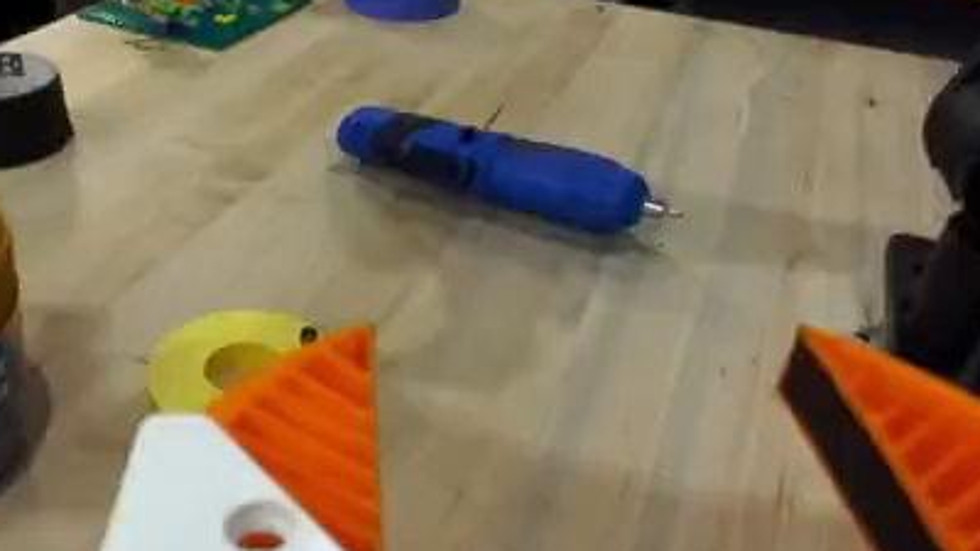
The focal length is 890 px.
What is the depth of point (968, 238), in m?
0.396
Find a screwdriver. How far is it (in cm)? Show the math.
Pixel: (562, 184)
Opposite edges: (342, 124), (673, 215)
Span in pixels = √((673 − 342)² + (215 − 124)²) = 343 px
True span ≈ 22.4 cm
Distance = focal length × true span ÷ span in pixels = 890 × 22.4 ÷ 343 = 58.1 cm
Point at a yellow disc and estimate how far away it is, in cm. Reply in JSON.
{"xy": [209, 356], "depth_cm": 42.1}
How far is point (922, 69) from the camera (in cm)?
81.7
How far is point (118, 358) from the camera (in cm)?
43.9
